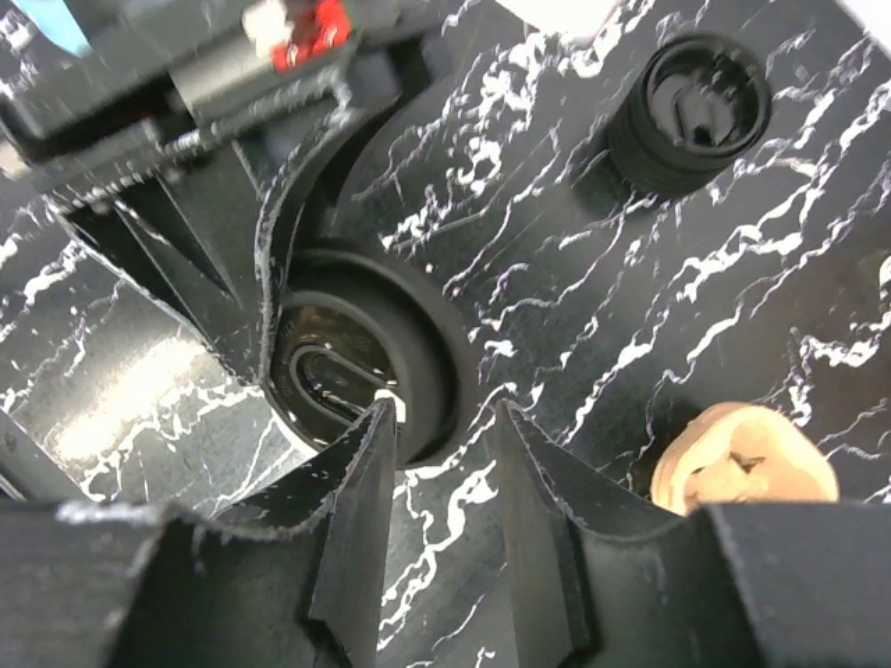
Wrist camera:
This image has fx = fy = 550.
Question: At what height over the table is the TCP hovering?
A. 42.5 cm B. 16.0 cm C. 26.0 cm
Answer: C. 26.0 cm

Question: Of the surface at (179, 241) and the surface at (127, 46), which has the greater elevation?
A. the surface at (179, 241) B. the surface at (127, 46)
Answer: B. the surface at (127, 46)

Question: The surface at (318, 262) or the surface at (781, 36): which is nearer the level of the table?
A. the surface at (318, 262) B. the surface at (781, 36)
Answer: B. the surface at (781, 36)

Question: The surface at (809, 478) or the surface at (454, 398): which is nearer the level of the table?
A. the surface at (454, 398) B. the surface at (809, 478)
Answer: B. the surface at (809, 478)

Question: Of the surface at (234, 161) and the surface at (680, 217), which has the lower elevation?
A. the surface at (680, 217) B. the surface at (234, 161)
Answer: A. the surface at (680, 217)

